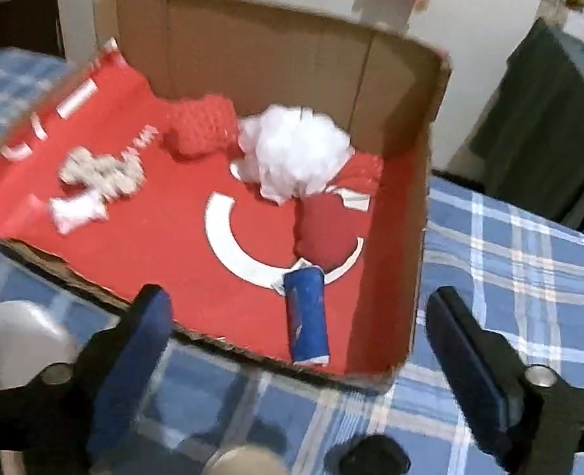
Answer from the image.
Relative to the camera, the blue plaid tablecloth seen at (498, 292) sits at a depth of 33.3cm.
Relative to the camera, the white fluffy pompom seen at (296, 153) sits at a depth of 33.5cm.
Relative to the camera, the red roll seen at (329, 236) sits at a depth of 31.5cm.
Relative to the camera, the blue roll seen at (306, 312) sits at a depth of 28.4cm.
Relative to the camera, pixel (317, 6) sits at a depth of 114.9cm.
